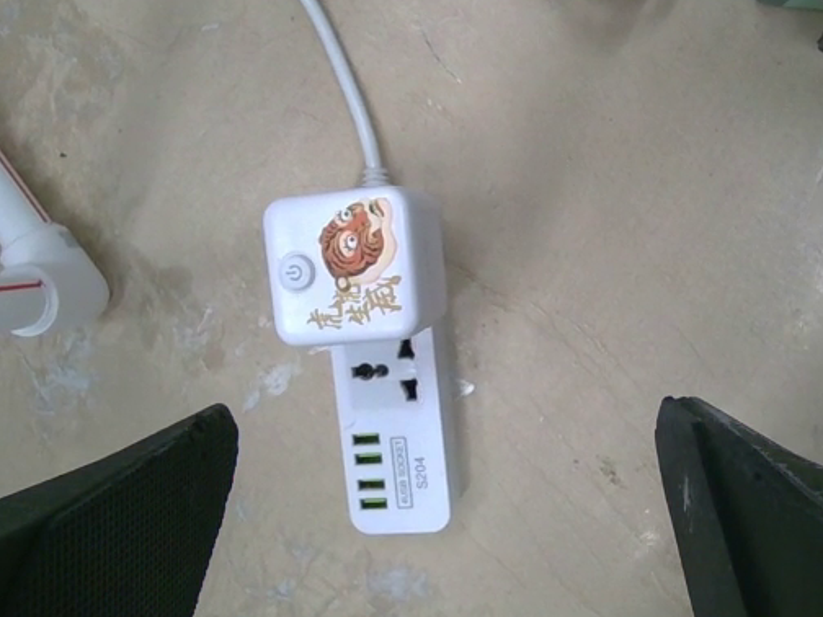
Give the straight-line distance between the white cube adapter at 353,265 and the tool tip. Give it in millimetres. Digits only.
120

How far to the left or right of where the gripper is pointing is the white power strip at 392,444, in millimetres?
39 to the left

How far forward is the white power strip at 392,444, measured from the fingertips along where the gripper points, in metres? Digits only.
0.084

